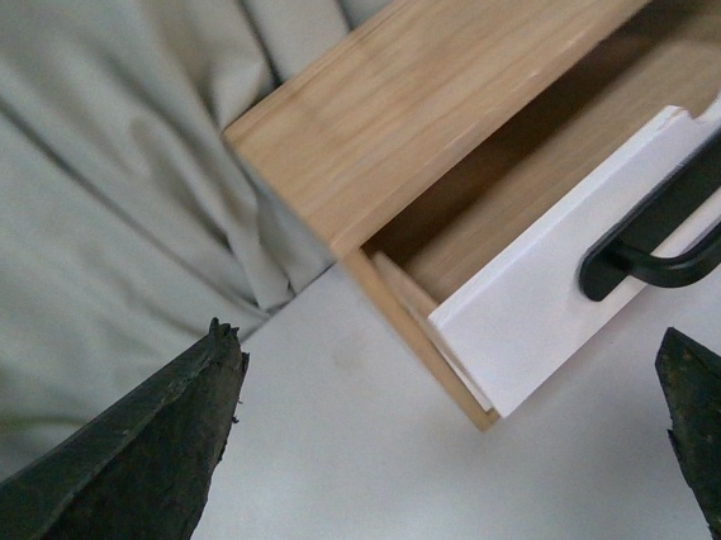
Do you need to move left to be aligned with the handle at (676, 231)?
No.
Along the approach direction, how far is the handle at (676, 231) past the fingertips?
13.3 cm.
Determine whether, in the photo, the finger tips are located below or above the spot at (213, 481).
Above.
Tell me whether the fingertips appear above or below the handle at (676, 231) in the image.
Below.
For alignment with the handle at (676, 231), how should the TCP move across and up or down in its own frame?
Right by 12.4 cm, then down by 4.5 cm.
